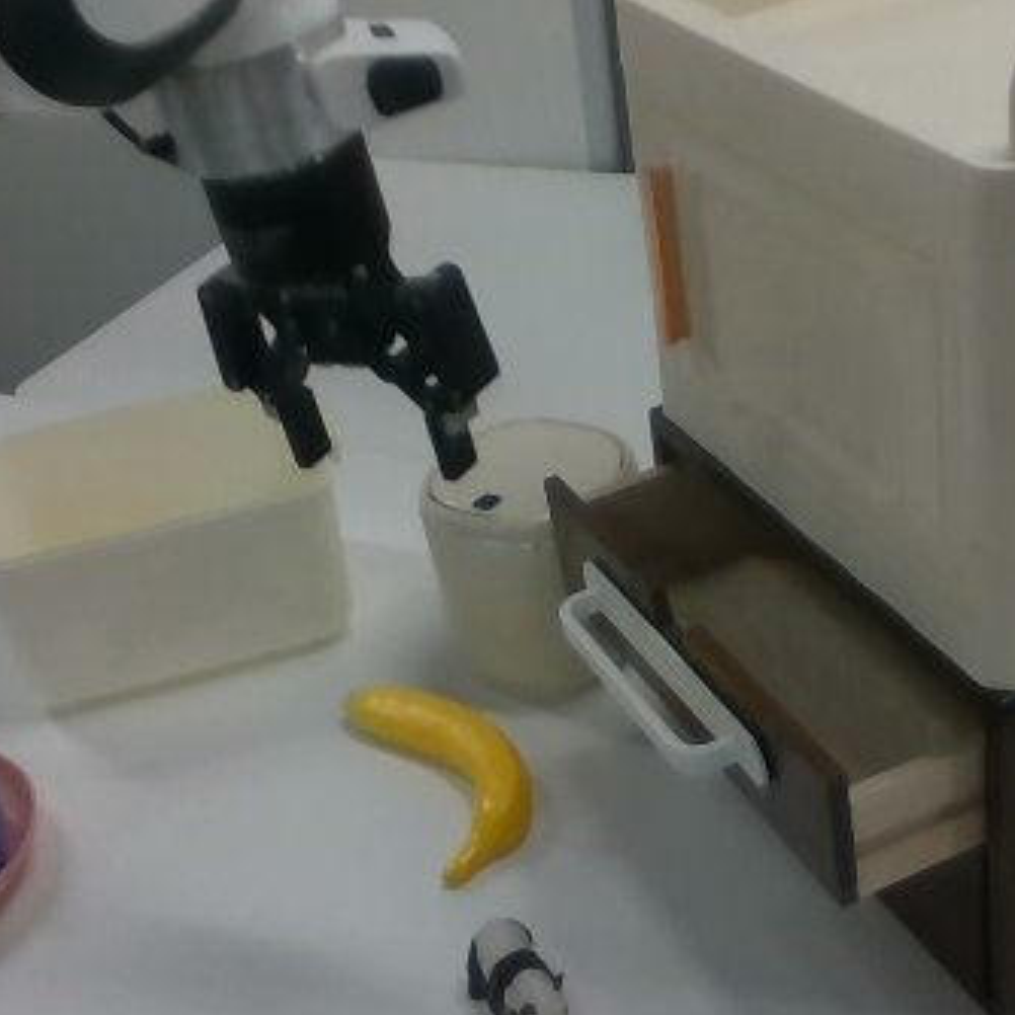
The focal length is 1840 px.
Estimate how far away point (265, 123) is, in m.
0.767
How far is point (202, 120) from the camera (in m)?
0.769
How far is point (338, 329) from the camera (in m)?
0.836
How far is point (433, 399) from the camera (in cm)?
84.2
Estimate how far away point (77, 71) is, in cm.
68.0
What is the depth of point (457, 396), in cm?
83.1
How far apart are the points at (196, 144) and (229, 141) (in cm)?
1.8
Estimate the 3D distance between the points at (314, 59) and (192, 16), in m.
0.075
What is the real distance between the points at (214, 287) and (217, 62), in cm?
14.2
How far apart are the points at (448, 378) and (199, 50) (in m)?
0.176
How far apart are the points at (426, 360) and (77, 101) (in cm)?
21.6
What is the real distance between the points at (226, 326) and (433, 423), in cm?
11.7
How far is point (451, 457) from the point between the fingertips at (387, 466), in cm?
5.1
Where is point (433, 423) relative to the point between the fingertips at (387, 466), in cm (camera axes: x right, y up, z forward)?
2.6, 1.7, -5.0
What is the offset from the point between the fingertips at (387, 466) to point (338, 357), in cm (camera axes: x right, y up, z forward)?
-1.8, 4.8, -4.4
